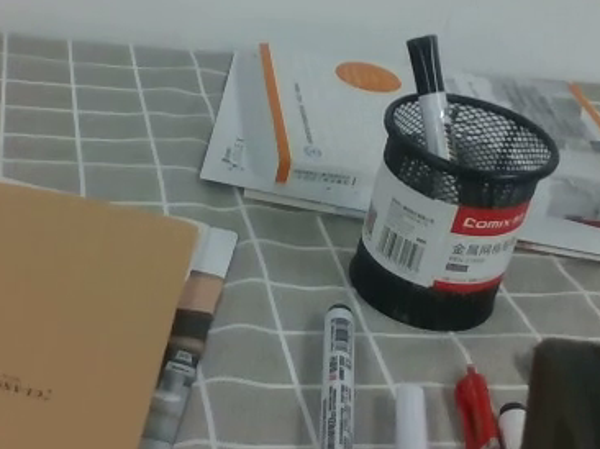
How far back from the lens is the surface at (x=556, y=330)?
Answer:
I'd estimate 56.5 centimeters.
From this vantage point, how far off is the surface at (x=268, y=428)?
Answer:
It's 45.7 centimeters away.
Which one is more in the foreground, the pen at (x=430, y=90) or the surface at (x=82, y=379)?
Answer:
The closer one is the surface at (x=82, y=379).
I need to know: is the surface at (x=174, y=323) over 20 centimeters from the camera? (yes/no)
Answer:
yes
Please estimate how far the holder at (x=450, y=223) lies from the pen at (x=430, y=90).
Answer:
Just about 7.2 centimeters.
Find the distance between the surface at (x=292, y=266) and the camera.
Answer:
It's about 56.8 centimeters away.
